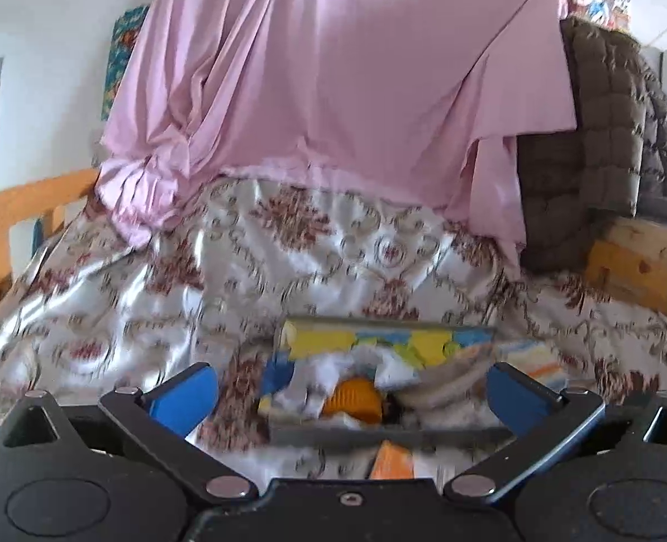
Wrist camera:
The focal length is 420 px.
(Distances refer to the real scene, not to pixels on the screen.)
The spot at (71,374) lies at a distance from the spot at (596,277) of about 93.6 cm.
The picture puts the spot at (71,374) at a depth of 31.7 cm.
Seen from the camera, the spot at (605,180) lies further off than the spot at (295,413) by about 31.2 cm.
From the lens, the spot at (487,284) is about 77.2 cm away.
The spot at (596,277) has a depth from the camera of 78.3 cm.
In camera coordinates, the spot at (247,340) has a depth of 56.3 cm.
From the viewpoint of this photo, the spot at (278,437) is 39.0 cm away.
